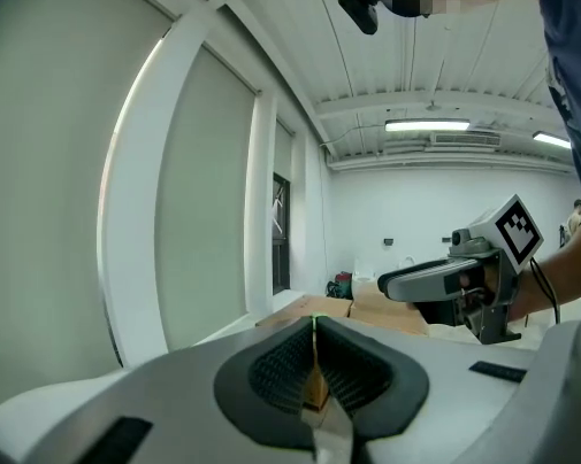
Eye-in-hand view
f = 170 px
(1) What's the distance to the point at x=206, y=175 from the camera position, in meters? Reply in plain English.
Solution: The range from the camera to the point at x=206, y=175 is 1.09 m.
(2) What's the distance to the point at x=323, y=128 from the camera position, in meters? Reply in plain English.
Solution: The range from the camera to the point at x=323, y=128 is 2.29 m.
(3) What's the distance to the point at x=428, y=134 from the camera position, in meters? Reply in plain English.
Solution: The range from the camera to the point at x=428, y=134 is 2.21 m.
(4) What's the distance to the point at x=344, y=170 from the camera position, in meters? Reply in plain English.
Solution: The range from the camera to the point at x=344, y=170 is 3.40 m.
